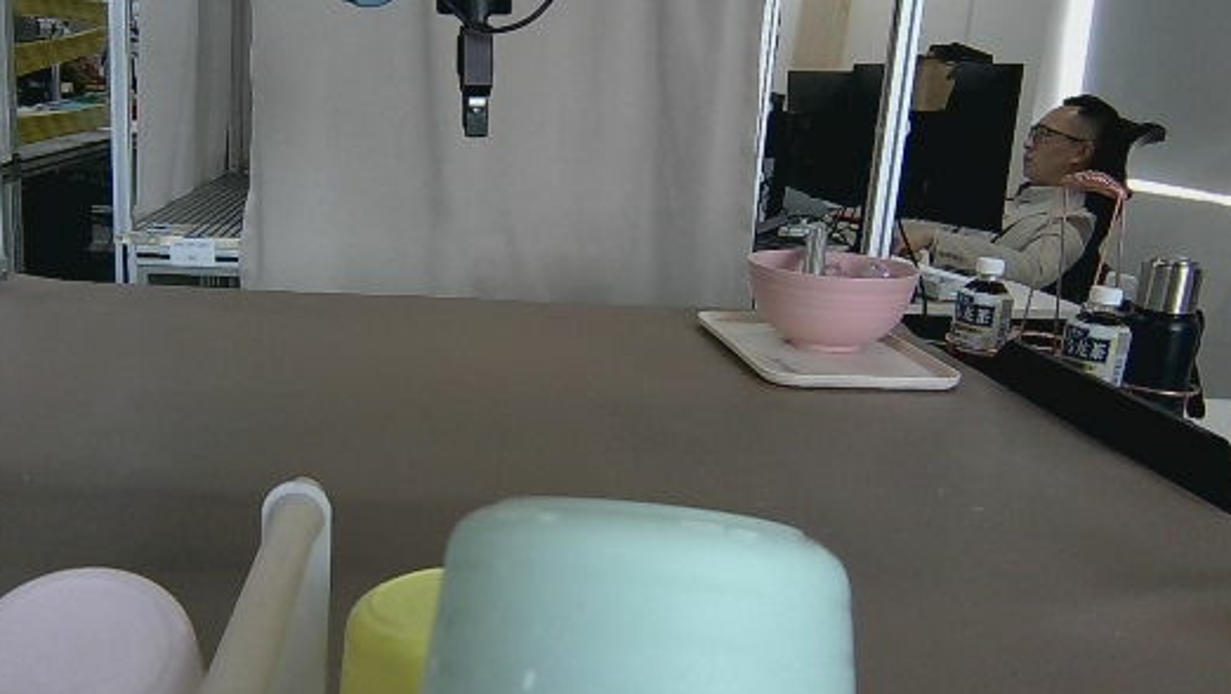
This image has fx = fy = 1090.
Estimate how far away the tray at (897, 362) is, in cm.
116.0
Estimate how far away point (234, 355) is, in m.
1.121
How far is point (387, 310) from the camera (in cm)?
135.5
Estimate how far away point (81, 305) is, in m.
1.292
